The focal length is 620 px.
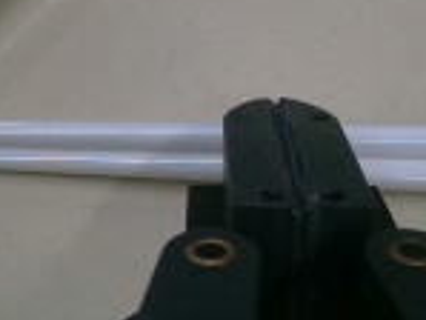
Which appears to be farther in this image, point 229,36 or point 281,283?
point 229,36

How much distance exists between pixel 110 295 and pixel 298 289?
0.140ft

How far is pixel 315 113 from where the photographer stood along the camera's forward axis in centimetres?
9.0

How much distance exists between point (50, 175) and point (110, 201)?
13mm

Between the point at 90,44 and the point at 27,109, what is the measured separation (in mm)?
19

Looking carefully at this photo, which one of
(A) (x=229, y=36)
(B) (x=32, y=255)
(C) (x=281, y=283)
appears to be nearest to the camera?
(C) (x=281, y=283)

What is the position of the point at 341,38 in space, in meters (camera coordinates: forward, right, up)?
(0.128, 0.027, 0.026)

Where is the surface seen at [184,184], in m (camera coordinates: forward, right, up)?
(0.110, -0.005, -0.004)

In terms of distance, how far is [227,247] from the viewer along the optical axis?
0.066 metres

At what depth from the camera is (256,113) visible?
0.301ft

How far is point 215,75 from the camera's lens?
0.125 metres

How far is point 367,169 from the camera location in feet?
0.332

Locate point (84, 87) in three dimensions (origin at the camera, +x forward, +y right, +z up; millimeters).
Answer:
(123, -26, 15)

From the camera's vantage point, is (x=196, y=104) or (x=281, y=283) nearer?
(x=281, y=283)

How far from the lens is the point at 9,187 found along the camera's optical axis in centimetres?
11.4

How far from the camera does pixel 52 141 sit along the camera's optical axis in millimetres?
116

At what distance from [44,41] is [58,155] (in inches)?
1.12

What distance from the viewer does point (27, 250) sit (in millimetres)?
109

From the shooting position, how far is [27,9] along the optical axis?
13.1 centimetres

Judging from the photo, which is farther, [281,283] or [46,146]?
[46,146]

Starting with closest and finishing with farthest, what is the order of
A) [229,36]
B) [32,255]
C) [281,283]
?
1. [281,283]
2. [32,255]
3. [229,36]

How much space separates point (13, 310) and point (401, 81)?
8.4cm
